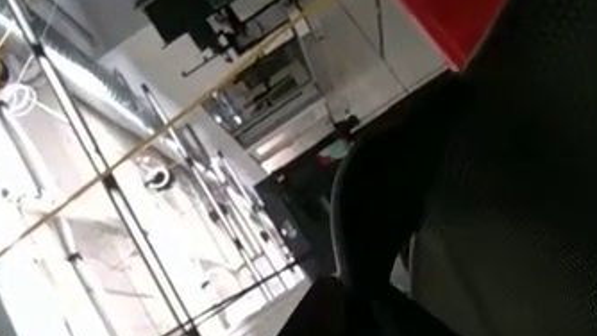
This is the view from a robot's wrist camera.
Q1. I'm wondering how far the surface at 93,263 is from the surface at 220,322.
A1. 104 cm.

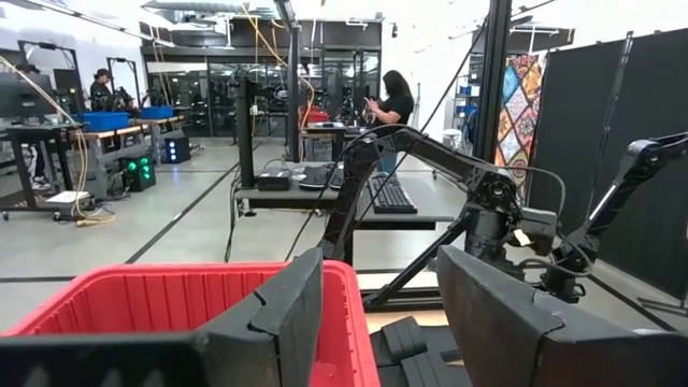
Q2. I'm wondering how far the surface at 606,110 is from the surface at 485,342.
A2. 334 cm.

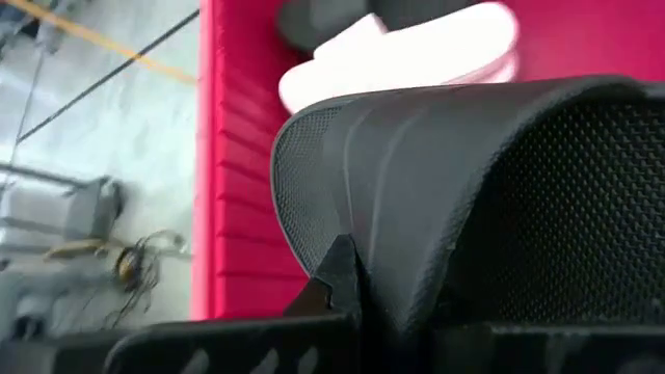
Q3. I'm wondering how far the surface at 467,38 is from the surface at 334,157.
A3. 30 cm.

